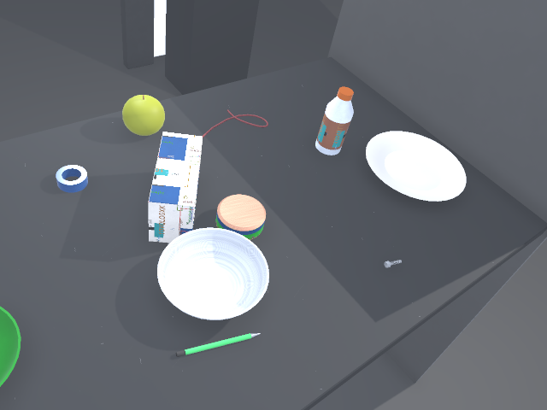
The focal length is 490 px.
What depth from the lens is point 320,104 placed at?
3.851 feet

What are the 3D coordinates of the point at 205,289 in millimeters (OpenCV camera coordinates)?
(-105, 131, 759)

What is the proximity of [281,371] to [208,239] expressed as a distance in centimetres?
23.7

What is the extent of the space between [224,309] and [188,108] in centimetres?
51.3

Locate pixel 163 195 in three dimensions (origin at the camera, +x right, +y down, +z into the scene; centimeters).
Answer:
(-16.9, -1.5, 75.3)

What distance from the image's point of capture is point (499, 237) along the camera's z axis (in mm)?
963

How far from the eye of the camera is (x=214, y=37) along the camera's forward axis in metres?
2.20

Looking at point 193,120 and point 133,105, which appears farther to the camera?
point 193,120

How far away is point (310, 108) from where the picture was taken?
1.16 meters

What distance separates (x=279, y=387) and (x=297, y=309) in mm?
130

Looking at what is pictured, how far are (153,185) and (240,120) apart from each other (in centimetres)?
36.3

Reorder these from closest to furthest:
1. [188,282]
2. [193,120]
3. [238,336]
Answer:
[238,336] → [188,282] → [193,120]

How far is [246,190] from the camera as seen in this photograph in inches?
36.56

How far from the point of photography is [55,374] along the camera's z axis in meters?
0.64

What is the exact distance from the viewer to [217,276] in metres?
0.78

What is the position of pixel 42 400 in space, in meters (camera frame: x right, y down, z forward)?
(-0.289, 0.244, 0.611)

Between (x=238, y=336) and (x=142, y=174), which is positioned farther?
(x=142, y=174)

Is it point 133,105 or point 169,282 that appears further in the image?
point 133,105

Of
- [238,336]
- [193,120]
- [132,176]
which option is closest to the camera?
[238,336]

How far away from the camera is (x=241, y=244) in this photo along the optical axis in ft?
2.60

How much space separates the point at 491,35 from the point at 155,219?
0.75 metres

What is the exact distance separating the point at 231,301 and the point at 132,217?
0.23m

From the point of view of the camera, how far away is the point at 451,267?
886 millimetres
